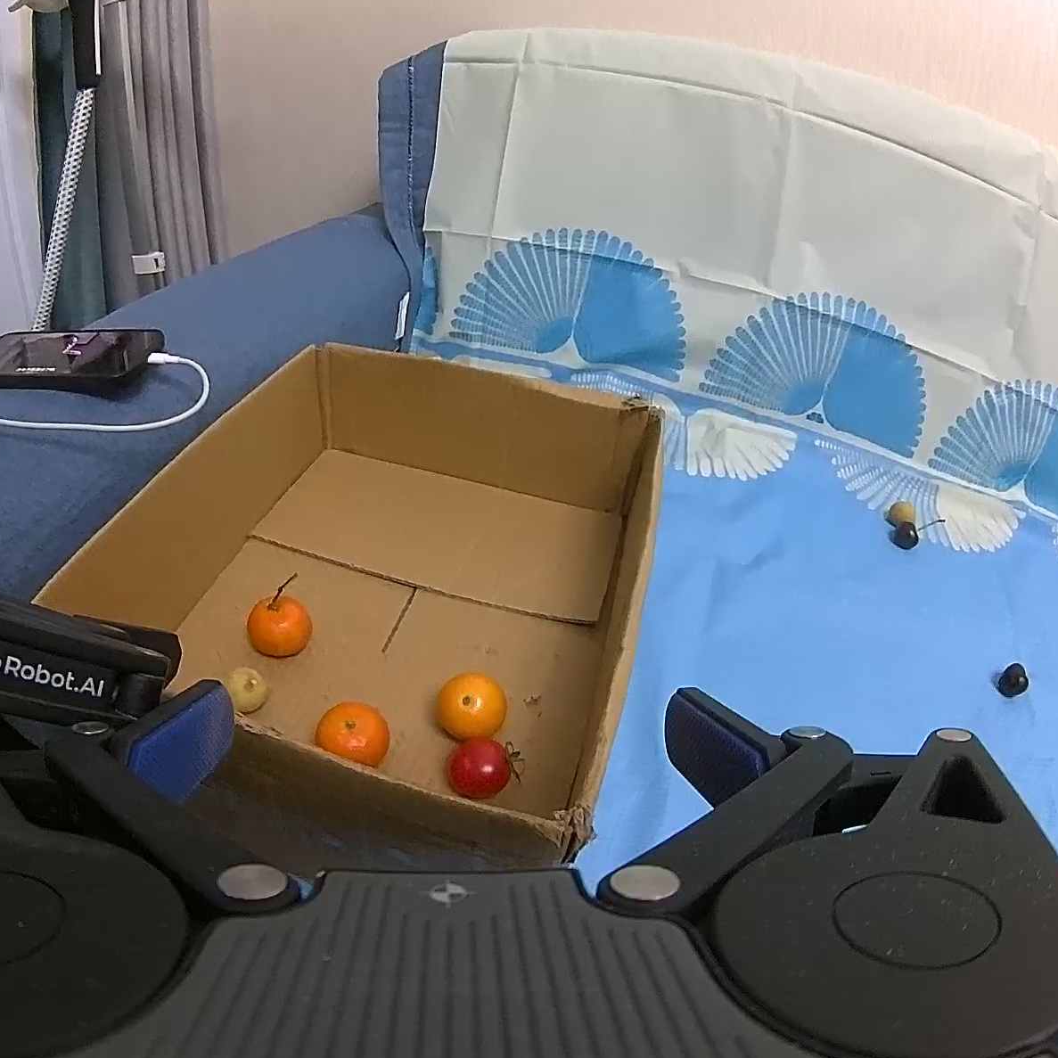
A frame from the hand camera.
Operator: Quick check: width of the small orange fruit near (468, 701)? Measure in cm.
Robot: 3.7
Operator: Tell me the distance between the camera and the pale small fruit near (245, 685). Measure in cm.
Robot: 36.1
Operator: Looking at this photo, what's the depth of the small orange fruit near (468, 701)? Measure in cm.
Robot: 34.3
